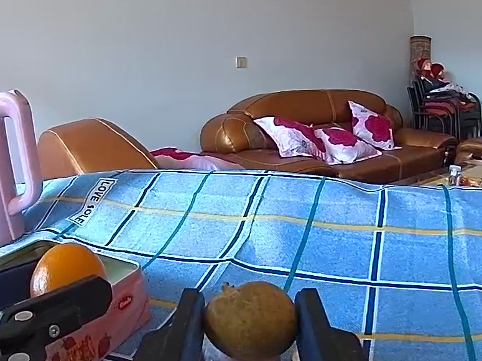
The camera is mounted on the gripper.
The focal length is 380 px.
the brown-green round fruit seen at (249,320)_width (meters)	0.03
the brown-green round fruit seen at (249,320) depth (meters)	0.10
